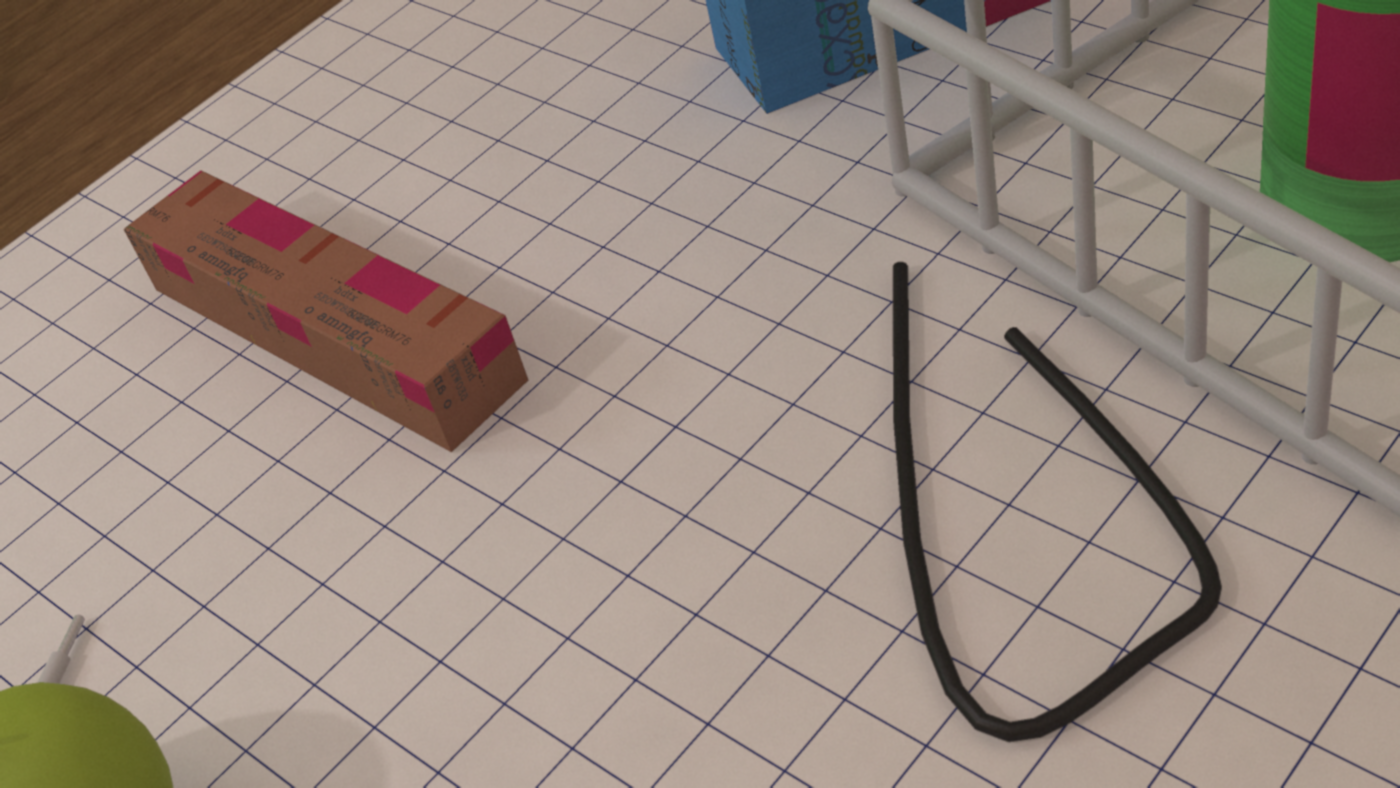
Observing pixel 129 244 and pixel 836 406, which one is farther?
pixel 129 244

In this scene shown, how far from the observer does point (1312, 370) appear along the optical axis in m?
0.58

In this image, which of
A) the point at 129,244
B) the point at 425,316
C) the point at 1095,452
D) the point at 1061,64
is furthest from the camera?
the point at 129,244

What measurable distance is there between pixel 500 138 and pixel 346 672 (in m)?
0.30

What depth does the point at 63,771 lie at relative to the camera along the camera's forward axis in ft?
1.72

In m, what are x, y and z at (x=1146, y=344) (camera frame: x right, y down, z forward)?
(0.162, -0.018, 0.647)

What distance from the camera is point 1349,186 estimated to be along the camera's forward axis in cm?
64.5

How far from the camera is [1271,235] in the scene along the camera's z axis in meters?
0.55

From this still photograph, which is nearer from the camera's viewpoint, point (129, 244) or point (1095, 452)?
point (1095, 452)

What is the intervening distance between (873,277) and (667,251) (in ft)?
0.30

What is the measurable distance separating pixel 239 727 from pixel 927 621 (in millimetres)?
237

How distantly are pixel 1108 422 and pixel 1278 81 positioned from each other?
0.14 metres

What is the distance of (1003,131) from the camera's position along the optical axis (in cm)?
76.1

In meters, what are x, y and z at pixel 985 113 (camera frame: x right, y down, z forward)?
(0.106, -0.104, 0.661)

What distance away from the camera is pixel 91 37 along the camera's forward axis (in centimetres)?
248.1

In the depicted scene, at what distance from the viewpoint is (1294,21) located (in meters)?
0.62

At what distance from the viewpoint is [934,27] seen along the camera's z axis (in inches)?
25.75
